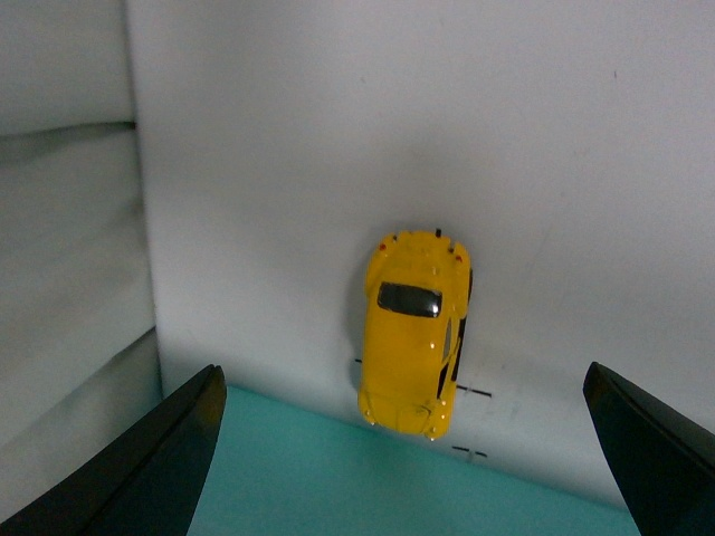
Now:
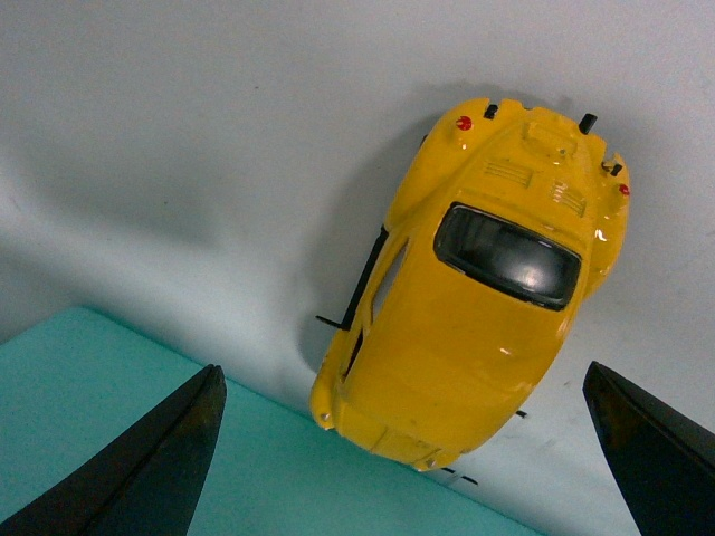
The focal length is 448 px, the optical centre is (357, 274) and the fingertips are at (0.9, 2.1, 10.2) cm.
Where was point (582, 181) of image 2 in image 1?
[435, 259]
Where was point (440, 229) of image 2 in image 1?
[379, 294]
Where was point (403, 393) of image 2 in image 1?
[385, 375]
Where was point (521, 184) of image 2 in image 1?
[407, 268]
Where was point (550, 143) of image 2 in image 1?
[419, 247]
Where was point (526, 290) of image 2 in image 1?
[420, 312]
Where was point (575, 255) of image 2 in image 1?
[438, 292]
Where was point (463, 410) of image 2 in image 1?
[414, 377]
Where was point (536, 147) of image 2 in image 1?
[413, 250]
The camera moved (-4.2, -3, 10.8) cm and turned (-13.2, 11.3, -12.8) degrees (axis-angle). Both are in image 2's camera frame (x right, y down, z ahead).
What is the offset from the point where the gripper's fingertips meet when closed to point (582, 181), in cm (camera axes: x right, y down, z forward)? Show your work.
Same point in image 1: (435, 259)
Lens distortion: small
With the camera's turn undone = (435, 259) rotated by (13.2, -11.3, 12.8) degrees = (360, 163)
Disparity in x = 360 - 582 = -222 px
Pixels from centre = 360 - 357 = 3 px
Depth = (focal length · move right - pixels from centre · move ahead) / disparity = (448 · (-4.2) - 3 · 10.8) / (-222) = (-1881.6 - 32.4) / (-222) = -1914 / (-222) = 8.6 cm
Right of the camera = (x - centre x) · depth / focal length = (582 - 357) · 8.6 / 448 = 4.3 cm
Down from the camera = (y - centre y) · depth / focal length = (181 - 274) · 8.6 / 448 = -1.8 cm
From the fingertips = (right, down, depth) - fingertips = (4.3, -1.8, 8.6) - (0.9, 2.1, 10.2) = (3.4, -3.9, -1.6) cm
Between the fingers? no
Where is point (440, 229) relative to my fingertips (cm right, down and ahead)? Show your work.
Same point in image 1: (379, 294)
Lens distortion: small
With the camera's turn undone = (379, 294) rotated by (13.2, -11.3, 12.8) degrees = (297, 184)
Disparity in x = 297 - 440 = -143 px
Pixels from centre = 297 - 357 = -60 px
Depth = (focal length · move right - pixels from centre · move ahead) / disparity = (448 · (-4.2) - (-60) · 10.8) / (-143) = (-1881.6 - (-648)) / (-143) = -1233.6 / (-143) = 8.6 cm
Right of the camera = (x - centre x) · depth / focal length = (440 - 357) · 8.6 / 448 = 1.6 cm
Down from the camera = (y - centre y) · depth / focal length = (229 - 274) · 8.6 / 448 = -0.9 cm
From the fingertips = (right, down, depth) - fingertips = (1.6, -0.9, 8.6) - (0.9, 2.1, 10.2) = (0.7, -3.0, -1.6) cm
Between the fingers? no
